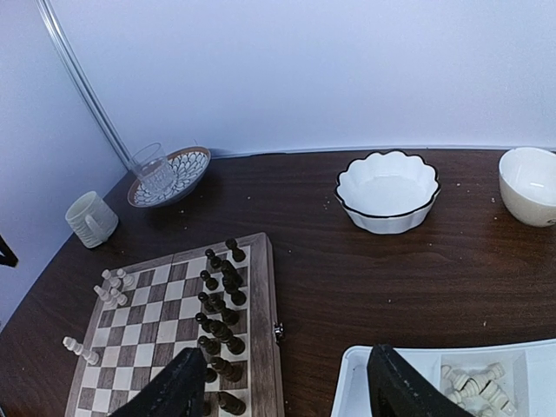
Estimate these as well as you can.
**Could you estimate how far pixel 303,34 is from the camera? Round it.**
0.44m

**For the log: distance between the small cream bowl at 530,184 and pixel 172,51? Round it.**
0.69m

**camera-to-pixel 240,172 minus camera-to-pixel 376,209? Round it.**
0.20m

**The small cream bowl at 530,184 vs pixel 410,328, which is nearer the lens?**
Pixel 410,328

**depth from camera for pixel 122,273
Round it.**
0.38m

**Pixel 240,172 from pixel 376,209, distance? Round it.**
0.30m

